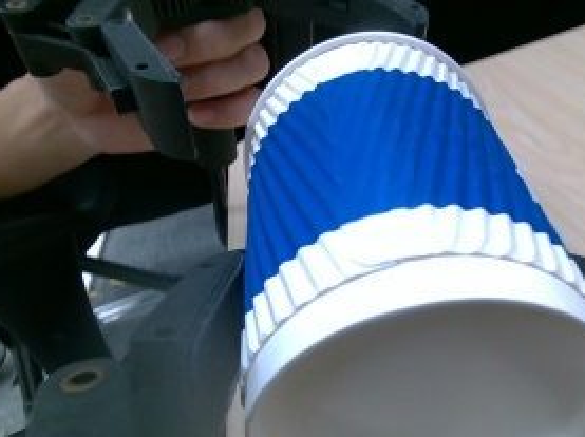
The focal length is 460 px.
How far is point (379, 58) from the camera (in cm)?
9.4
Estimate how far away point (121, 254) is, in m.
1.599
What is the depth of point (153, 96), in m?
0.107
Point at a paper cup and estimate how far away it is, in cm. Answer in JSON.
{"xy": [433, 370], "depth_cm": 6.1}
